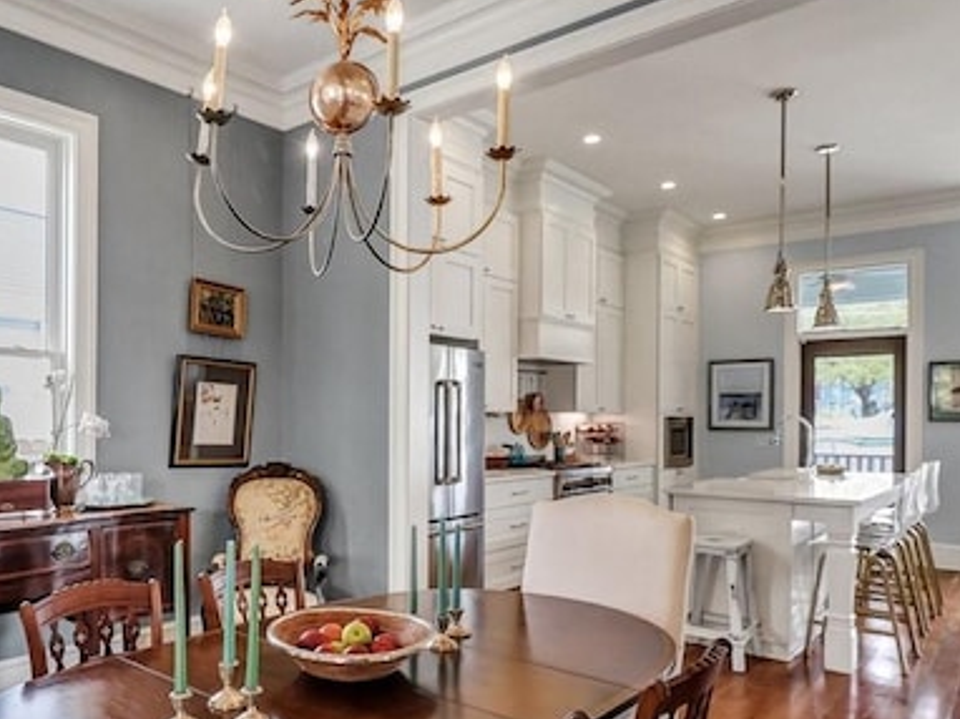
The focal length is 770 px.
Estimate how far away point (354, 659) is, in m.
1.620
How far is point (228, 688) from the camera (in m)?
1.425
